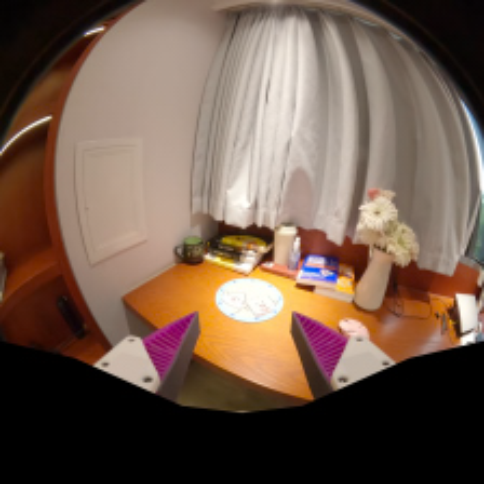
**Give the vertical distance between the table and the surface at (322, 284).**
approximately 45 mm

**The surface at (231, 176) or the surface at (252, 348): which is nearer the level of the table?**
the surface at (252, 348)

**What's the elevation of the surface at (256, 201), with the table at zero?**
approximately 279 mm

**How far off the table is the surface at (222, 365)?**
approximately 0 mm

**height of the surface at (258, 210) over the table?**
approximately 246 mm

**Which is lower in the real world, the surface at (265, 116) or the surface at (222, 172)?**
the surface at (222, 172)

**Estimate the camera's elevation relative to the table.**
approximately 404 mm

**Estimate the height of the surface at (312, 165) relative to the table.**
approximately 424 mm

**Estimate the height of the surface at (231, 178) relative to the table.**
approximately 353 mm

